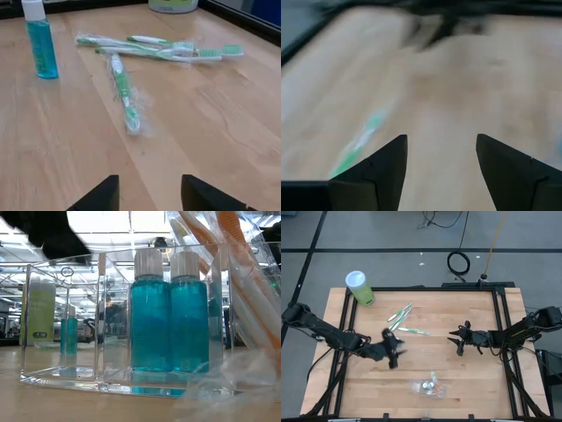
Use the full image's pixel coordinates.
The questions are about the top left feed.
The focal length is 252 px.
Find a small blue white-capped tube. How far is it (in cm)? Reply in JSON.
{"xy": [38, 43], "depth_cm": 29.7}
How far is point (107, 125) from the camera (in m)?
0.255
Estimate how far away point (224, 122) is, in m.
0.256
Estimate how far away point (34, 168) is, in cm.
21.4
